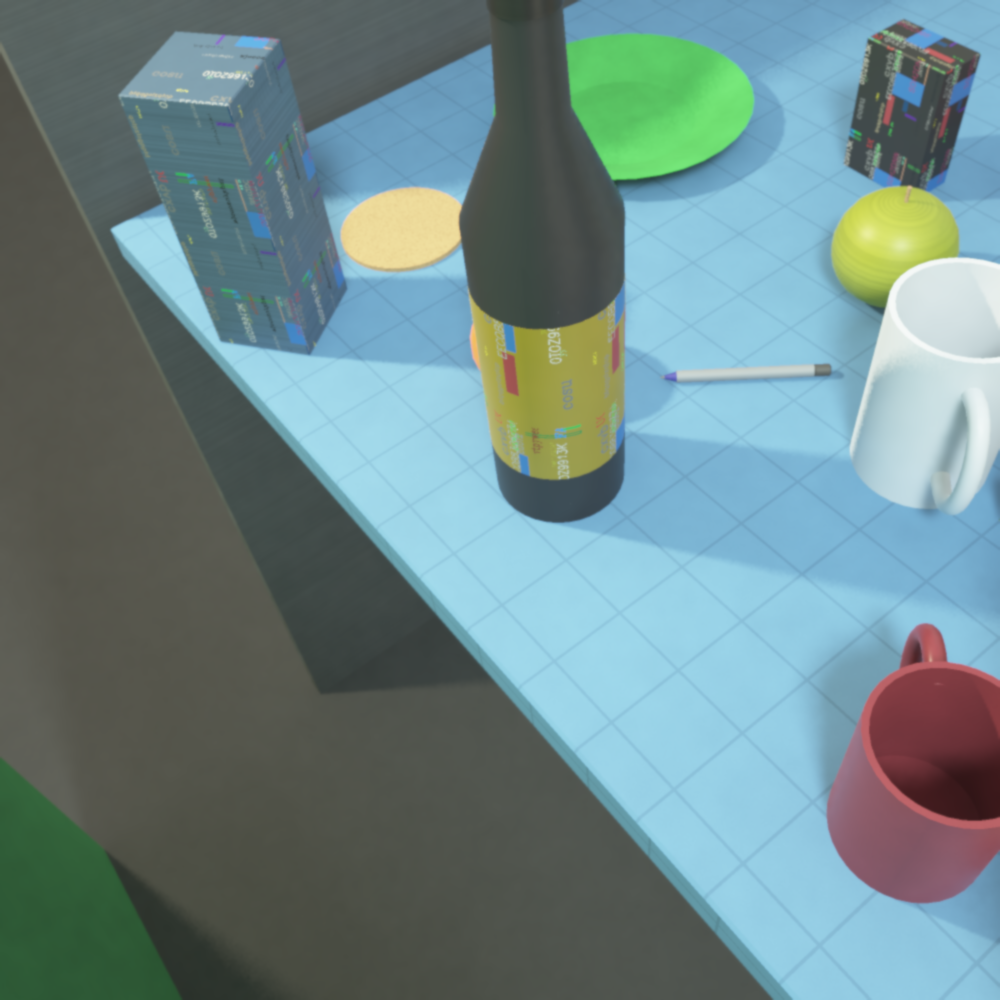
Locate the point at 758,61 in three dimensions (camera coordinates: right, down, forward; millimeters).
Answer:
(216, -366, 871)

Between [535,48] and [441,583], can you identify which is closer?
[535,48]

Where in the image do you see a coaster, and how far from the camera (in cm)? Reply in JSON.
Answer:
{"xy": [402, 230], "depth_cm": 77.0}

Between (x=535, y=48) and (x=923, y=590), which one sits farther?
(x=923, y=590)

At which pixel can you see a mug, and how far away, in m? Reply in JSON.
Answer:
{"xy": [930, 765], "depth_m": 0.487}

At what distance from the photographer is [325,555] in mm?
1260

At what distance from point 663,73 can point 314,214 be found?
1.169 ft

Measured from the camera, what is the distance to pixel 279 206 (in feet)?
2.059

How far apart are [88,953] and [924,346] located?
887mm

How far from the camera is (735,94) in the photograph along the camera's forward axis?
0.815 m

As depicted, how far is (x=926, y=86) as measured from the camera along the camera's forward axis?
2.231ft

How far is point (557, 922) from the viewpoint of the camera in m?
1.228

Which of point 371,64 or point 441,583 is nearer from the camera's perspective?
point 441,583

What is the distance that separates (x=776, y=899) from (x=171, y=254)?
2.000 ft

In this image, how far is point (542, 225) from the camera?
443 millimetres

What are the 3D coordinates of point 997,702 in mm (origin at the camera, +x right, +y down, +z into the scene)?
(202, 82, 424)

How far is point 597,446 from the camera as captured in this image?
0.555 metres

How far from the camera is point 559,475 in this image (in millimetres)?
564

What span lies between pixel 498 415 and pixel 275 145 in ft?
0.716
